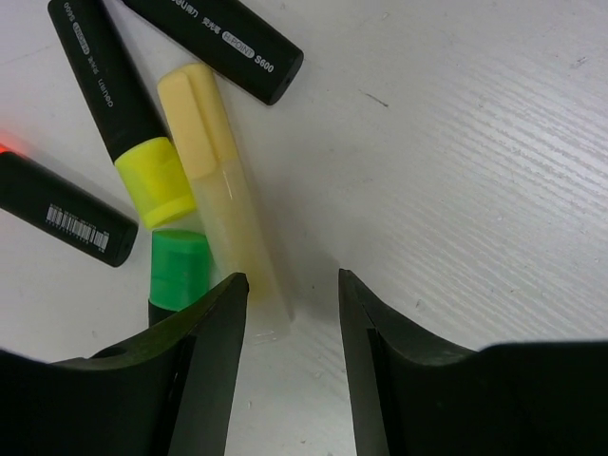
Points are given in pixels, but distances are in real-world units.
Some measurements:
The spot at x=590, y=141 from the spot at x=173, y=233, distance? roughly 16.1 cm
Please tell me the depth of the spot at x=463, y=143 as seen from the camera. roughly 13.6 cm
Range to the spot at x=590, y=141? roughly 12.7 cm
How far into the scene is the spot at x=270, y=333, counting from the camera? roughly 16.6 cm
Measured from the camera, is the spot at x=168, y=357 farther than the spot at x=346, y=237? Yes or no? no
Estimate how far from the lens the spot at x=577, y=183 is. roughly 13.0 cm
